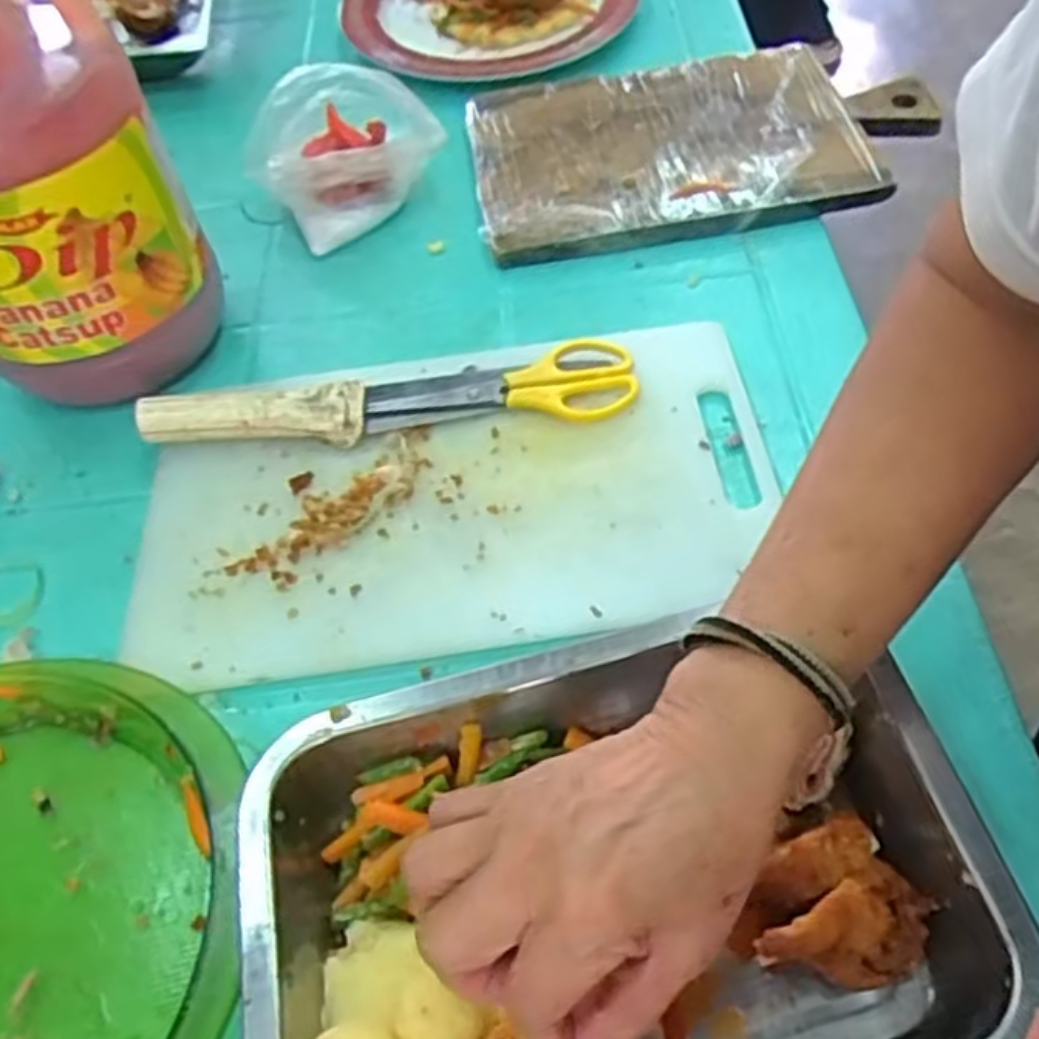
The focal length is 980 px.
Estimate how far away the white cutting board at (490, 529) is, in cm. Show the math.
Endpoints: (133, 575), (769, 451)
True size ≈ 34.6 cm
Size in pixels = √((769 − 133)² + (575 − 451)²) = 648 px
Distance = focal length × true size / size in pixels = 980 × 34.6 / 648 = 52.3 cm
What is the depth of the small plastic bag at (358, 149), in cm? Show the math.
Endpoints: (274, 198), (421, 98)
True size ≈ 12.4 cm
Size in pixels = √((421 − 274)² + (198 − 98)²) = 178 px
Distance = focal length × true size / size in pixels = 980 × 12.4 / 178 = 68.3 cm
